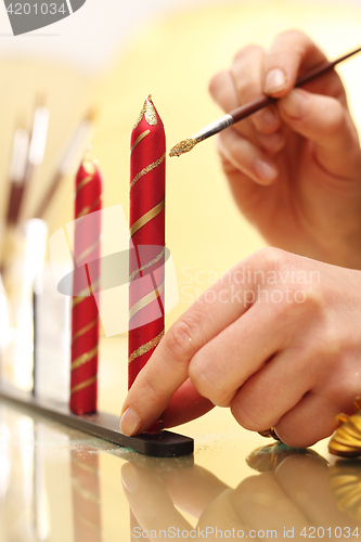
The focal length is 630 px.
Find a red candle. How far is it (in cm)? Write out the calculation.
Location: (147, 240)
Endpoints: (147, 97), (151, 431)
Apparent size = √((151 - 147)² + (431 - 97)²) = 334 px
Physical size ≈ 17.8 cm
Depth = focal length × physical size / apparent size = 630 × 17.8 / 334 = 33.6 cm
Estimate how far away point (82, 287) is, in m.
0.402
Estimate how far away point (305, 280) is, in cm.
29.4
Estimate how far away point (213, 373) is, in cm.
28.8
